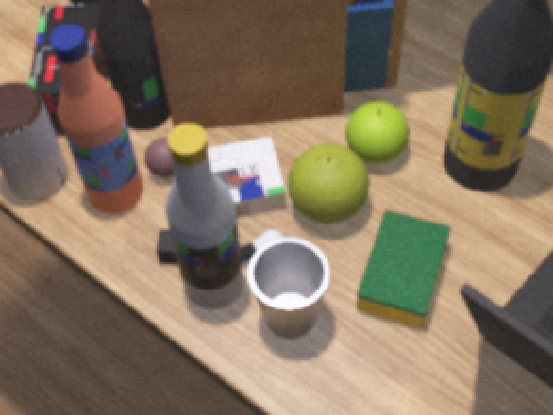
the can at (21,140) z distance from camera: 33.8 in
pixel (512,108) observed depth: 32.4 in
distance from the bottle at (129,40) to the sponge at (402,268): 13.5 in
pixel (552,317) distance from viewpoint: 33.1 in
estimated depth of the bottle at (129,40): 34.5 in
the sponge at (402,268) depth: 33.5 in
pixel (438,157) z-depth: 37.8 in
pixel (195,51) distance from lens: 35.0 in
